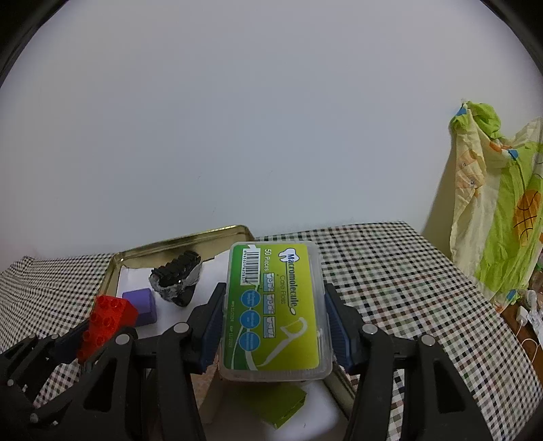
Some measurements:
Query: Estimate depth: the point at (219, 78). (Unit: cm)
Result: 22.1 centimeters
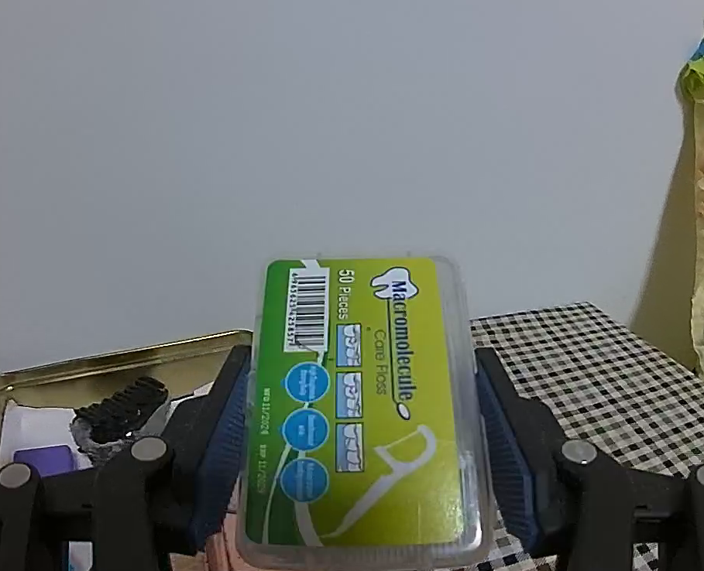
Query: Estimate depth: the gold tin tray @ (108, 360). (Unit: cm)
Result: 29.3 centimeters
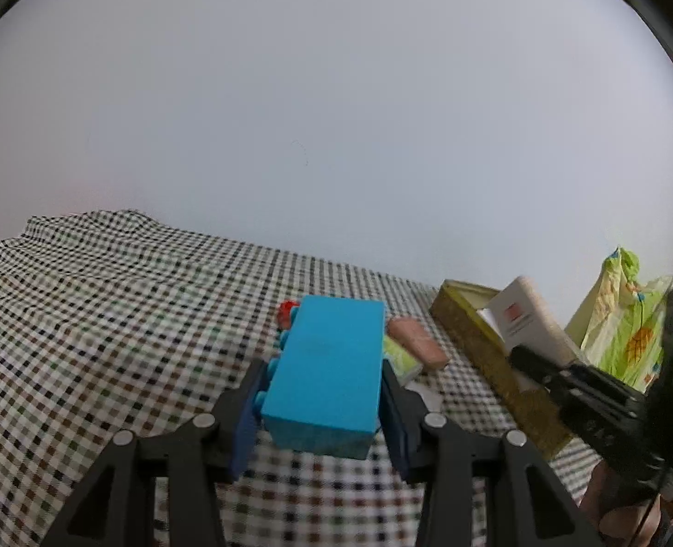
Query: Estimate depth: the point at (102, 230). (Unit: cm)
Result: 31.1 centimeters
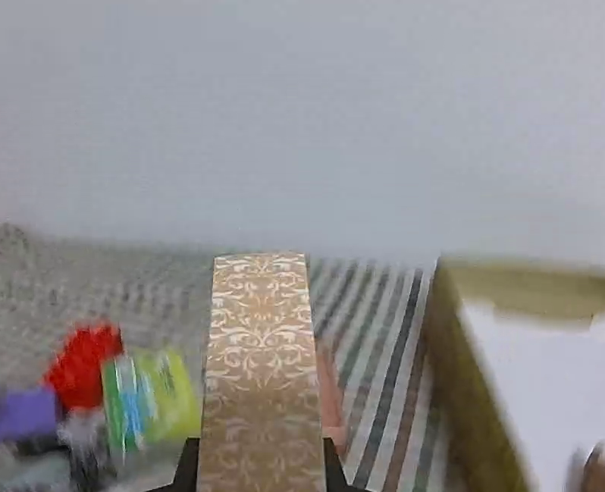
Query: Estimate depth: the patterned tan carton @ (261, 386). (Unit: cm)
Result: 9.9 centimeters
